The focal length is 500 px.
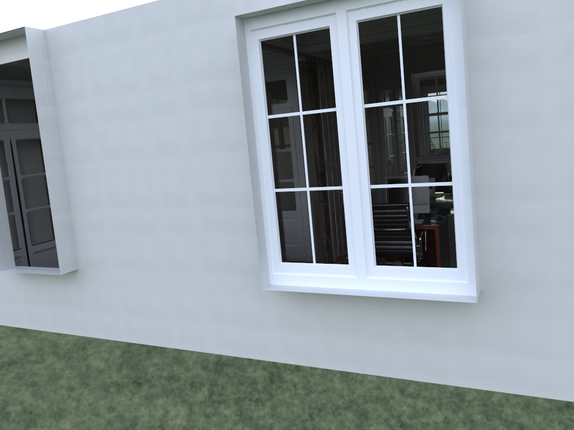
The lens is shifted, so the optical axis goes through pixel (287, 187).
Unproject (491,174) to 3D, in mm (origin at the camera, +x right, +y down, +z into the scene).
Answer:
(1295, -81, 3137)

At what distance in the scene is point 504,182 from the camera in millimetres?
3110

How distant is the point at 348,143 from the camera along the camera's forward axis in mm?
3376

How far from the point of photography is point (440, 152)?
8.63 m

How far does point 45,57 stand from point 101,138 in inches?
38.4

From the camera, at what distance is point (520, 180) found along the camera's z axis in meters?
3.07

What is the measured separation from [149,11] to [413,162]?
5.84 metres

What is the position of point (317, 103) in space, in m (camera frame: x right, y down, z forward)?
(0.40, -1.09, 6.46)

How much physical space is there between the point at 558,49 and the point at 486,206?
3.32ft

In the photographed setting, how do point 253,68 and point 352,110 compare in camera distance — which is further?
point 253,68

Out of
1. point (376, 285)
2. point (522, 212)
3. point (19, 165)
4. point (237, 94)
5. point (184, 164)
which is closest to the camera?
point (522, 212)

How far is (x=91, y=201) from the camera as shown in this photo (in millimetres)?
4702

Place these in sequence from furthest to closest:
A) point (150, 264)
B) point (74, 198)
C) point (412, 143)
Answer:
point (412, 143), point (74, 198), point (150, 264)

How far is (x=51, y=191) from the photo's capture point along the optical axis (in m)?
4.67

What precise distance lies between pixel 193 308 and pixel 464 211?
97.0 inches

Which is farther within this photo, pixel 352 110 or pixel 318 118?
pixel 318 118

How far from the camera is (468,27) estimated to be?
3080 mm

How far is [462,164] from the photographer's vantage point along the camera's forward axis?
3.08 m

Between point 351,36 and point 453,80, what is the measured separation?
0.73 meters

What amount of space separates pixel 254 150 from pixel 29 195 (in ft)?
14.5

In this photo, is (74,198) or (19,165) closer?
(74,198)

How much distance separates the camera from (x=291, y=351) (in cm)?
396

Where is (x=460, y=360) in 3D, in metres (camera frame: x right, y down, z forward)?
(1.18, 1.18, 3.38)
